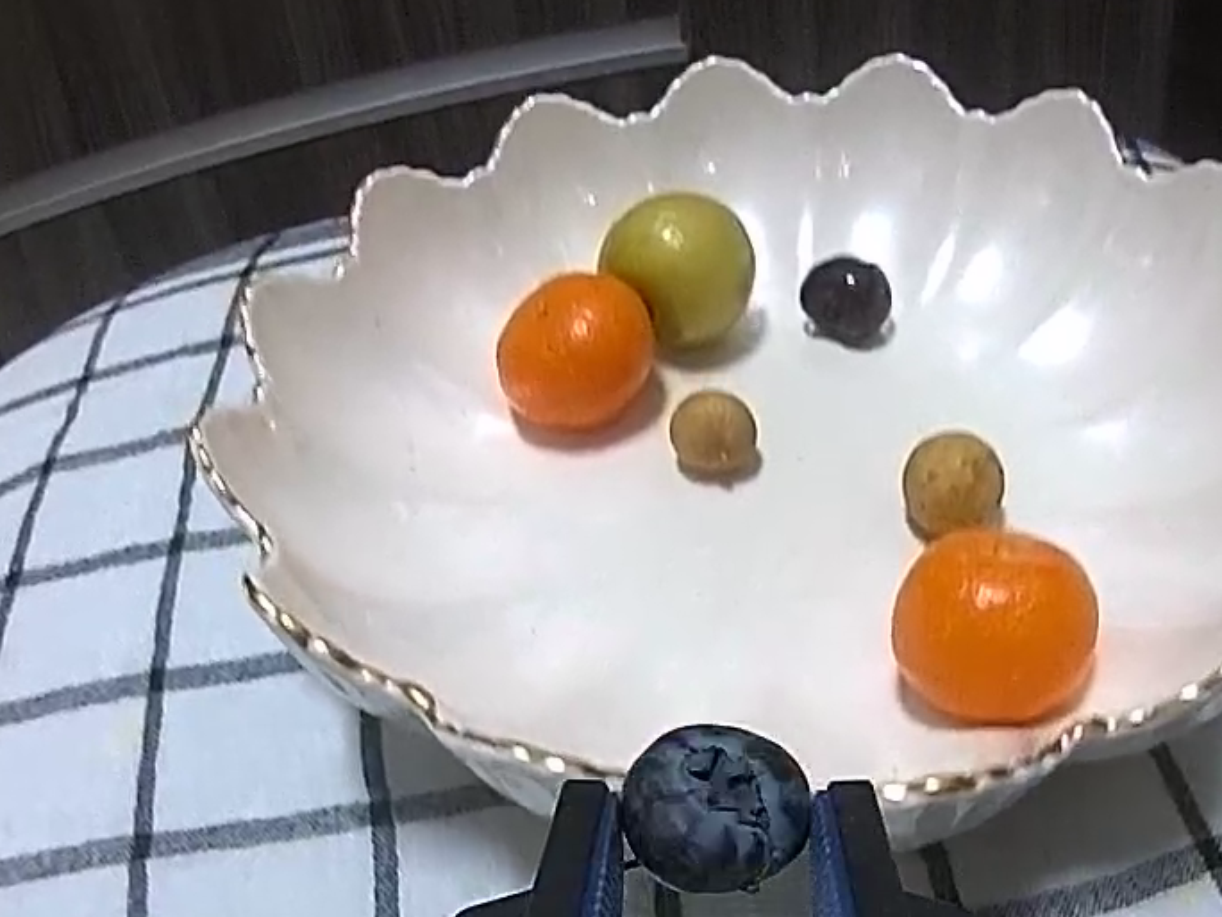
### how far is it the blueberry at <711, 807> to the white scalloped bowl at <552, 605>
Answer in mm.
approx. 158 millimetres

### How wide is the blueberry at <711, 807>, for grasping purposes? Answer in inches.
approx. 0.8 inches

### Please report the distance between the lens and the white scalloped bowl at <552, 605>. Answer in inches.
approx. 10.6 inches

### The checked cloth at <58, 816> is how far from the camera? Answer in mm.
approx. 235 millimetres

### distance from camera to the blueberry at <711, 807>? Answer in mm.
approx. 118 millimetres

